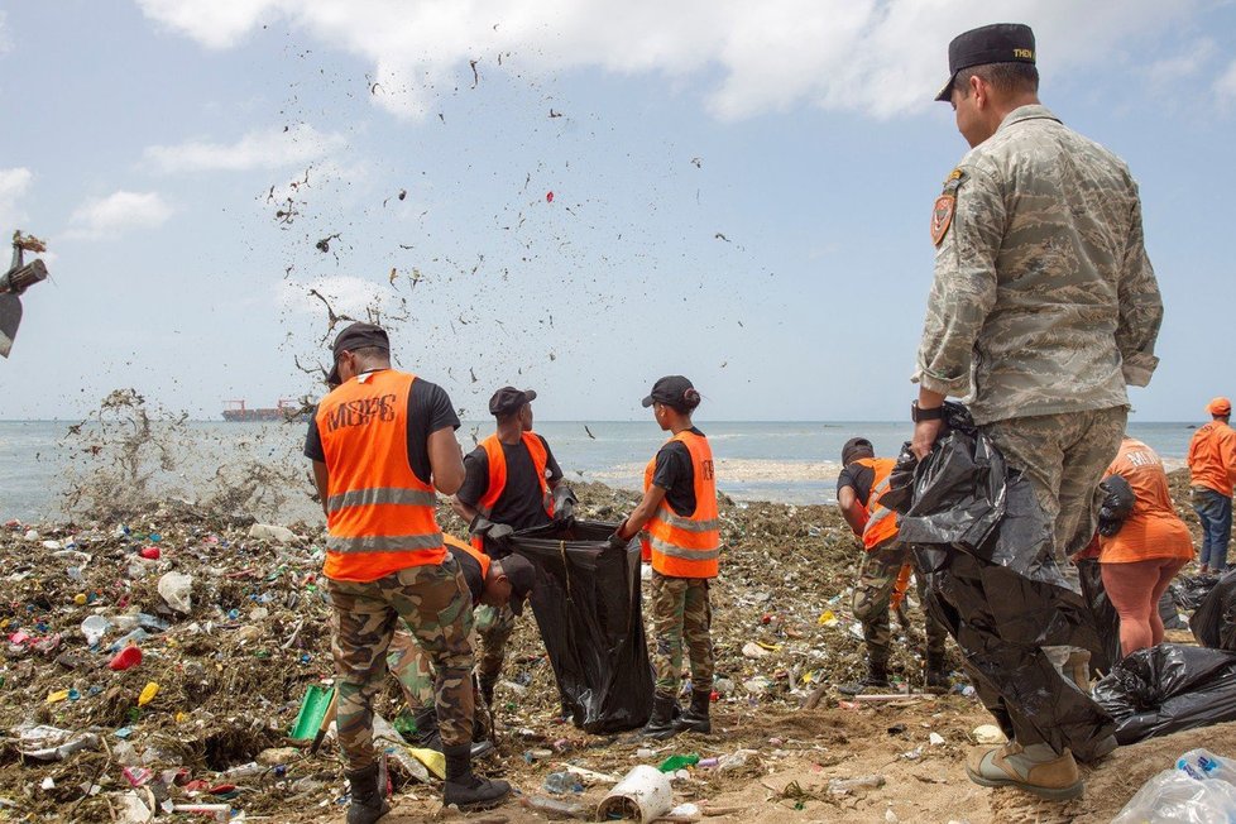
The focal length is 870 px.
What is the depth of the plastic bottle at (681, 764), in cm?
414.1
